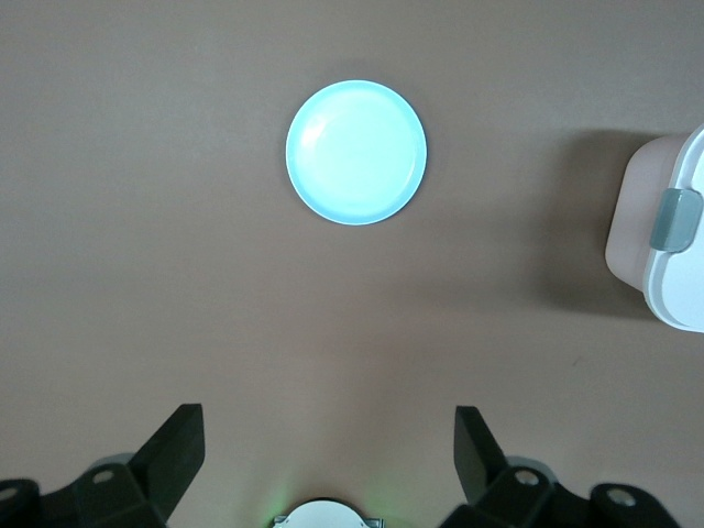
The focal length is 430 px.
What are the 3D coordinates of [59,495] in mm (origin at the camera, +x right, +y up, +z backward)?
(-74, -57, -105)

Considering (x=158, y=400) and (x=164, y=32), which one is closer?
(x=164, y=32)

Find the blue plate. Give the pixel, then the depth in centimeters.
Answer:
[356,153], 57.2 centimeters

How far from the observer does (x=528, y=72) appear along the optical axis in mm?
549

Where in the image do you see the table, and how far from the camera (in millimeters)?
(331, 440), 687 millimeters

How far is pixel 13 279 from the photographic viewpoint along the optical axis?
2.073 ft

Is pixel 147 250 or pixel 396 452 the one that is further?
pixel 396 452

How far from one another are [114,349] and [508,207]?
2.053 feet

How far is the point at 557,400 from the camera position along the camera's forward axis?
663 millimetres

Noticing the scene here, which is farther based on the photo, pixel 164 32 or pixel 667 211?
pixel 164 32

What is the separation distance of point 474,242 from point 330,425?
363 millimetres

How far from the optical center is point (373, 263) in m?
0.614

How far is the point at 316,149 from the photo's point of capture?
0.571 meters

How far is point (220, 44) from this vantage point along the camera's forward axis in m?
0.548

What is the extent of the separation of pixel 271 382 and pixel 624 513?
24.26 inches

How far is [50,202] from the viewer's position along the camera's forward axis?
1.978 ft

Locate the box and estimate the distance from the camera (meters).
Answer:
(671, 237), 0.439 meters

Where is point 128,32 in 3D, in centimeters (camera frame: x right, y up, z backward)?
(-29.4, 30.6, -54.7)

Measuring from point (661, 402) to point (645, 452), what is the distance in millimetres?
92

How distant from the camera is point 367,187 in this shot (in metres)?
0.584
